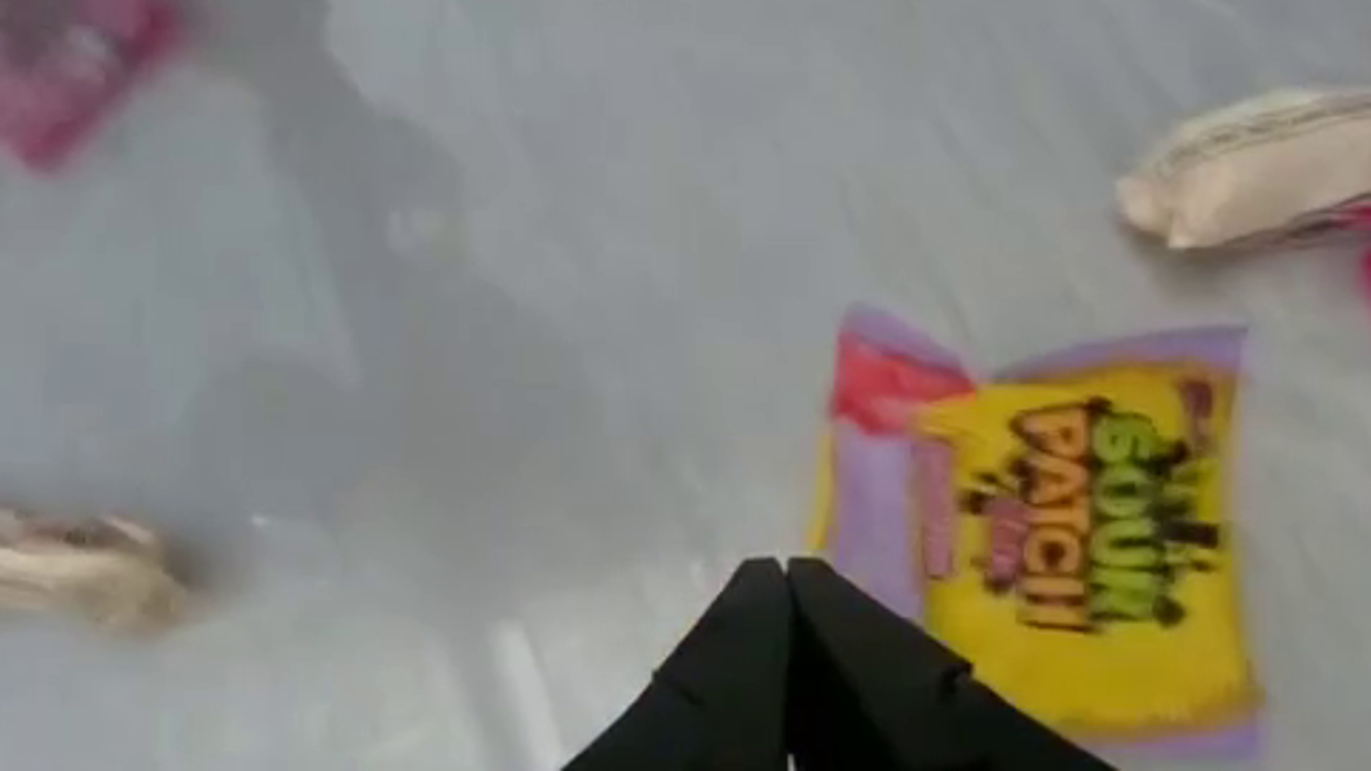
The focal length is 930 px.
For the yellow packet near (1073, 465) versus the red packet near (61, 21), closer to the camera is the yellow packet.
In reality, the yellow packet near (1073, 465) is 5 centimeters wide.
